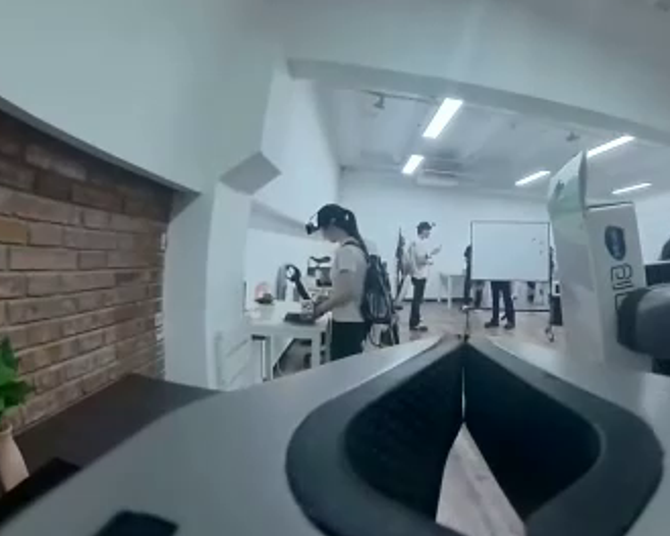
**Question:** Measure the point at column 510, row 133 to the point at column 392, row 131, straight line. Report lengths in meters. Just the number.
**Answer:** 1.71

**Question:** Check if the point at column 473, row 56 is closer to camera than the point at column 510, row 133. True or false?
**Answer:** True

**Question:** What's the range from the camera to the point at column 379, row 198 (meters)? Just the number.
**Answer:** 4.63

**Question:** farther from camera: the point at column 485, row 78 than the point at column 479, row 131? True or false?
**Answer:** False

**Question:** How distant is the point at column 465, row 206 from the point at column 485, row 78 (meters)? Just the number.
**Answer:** 3.42

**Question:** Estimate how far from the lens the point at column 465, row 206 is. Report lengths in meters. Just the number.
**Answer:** 4.44

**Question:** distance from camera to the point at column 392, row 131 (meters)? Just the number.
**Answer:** 4.02

